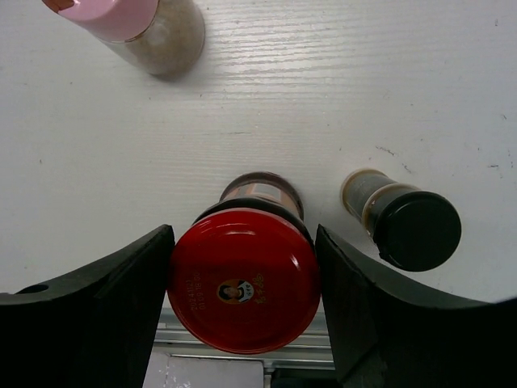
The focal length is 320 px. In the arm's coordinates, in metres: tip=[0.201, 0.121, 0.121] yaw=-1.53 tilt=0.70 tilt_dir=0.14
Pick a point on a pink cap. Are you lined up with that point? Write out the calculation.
Pink cap: at (115, 20)
Where the gripper would land if lowered vertically: (245, 234)
Gap right in the picture ~ -0.062 m
Gap up in the picture ~ 0.098 m
Picture right, in the arm's axes = (cos(yaw), sin(yaw)) = (cos(-1.53), sin(-1.53)) = (0.041, -0.999)
Picture up, in the arm's axes = (-sin(yaw), cos(yaw)) = (0.999, 0.041)
Move = gap right * picture right + gap up * picture up = -0.062 * (0.041, -0.999) + 0.098 * (0.999, 0.041) = (0.095, 0.066) m
Goal = tip + move = (0.201, 0.121) + (0.095, 0.066) = (0.296, 0.187) m
Distance to move = sqrt(0.095**2 + 0.066**2) = 0.116 m
Lined up (within 0.02 m)? 0.116 >= 0.02, so no
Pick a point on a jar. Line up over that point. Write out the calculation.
Jar: at (243, 290)
Where the gripper would land if lowered vertically: (245, 234)
Gap right in the picture ~ 0.002 m
Gap up in the picture ~ -0.014 m
Picture right, in the arm's axes = (cos(yaw), sin(yaw)) = (cos(-1.53), sin(-1.53)) = (0.041, -0.999)
Picture up, in the arm's axes = (-sin(yaw), cos(yaw)) = (0.999, 0.041)
Move = gap right * picture right + gap up * picture up = 0.002 * (0.041, -0.999) + (-0.014) * (0.999, 0.041) = (-0.014, -0.003) m
Goal = tip + move = (0.201, 0.121) + (-0.014, -0.003) = (0.187, 0.118) m
Distance to move = sqrt((-0.014)**2 + (-0.003)**2) = 0.014 m
Already lined up (within 0.02 m)? 0.014 < 0.02, so yes
